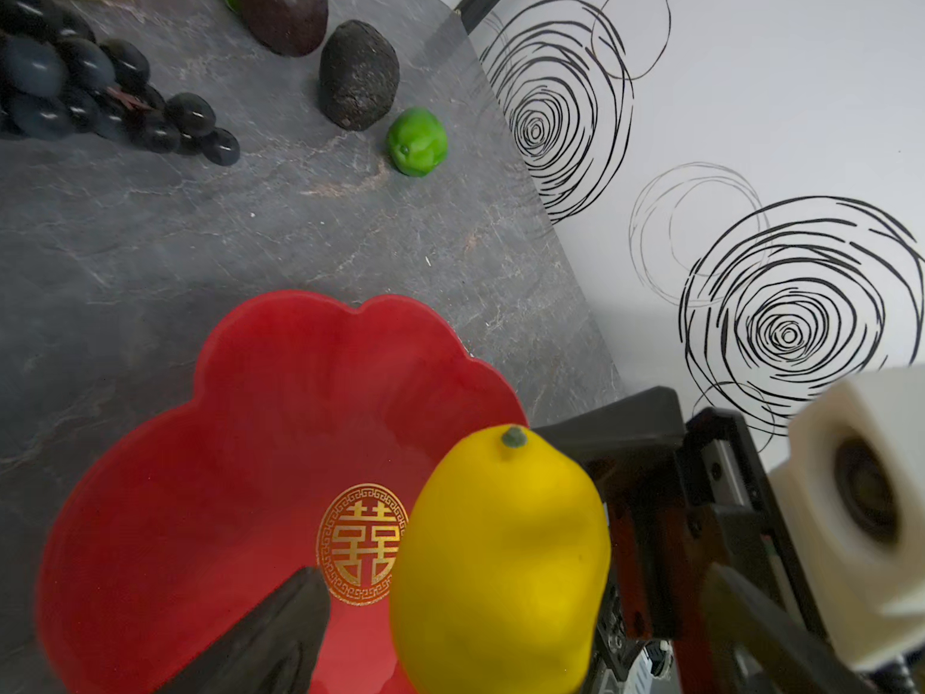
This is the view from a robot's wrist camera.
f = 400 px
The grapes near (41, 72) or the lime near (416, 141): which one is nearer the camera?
Going with the grapes.

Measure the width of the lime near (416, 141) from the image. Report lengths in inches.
I'd put it at 2.2 inches.

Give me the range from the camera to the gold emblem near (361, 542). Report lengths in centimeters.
Maybe 22.7 centimeters.

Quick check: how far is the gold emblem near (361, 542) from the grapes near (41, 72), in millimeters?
About 228 millimeters, straight-line.

